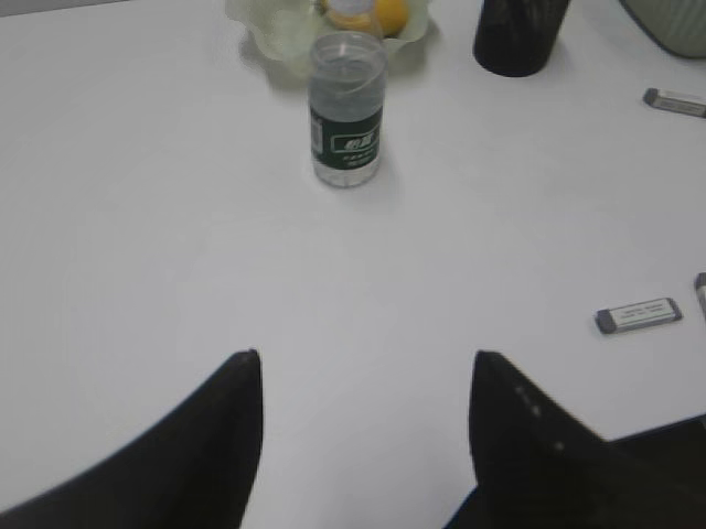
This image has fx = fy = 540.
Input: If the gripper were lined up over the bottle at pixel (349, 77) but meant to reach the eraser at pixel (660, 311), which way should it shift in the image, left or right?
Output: right
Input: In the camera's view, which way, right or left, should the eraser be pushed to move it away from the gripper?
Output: right
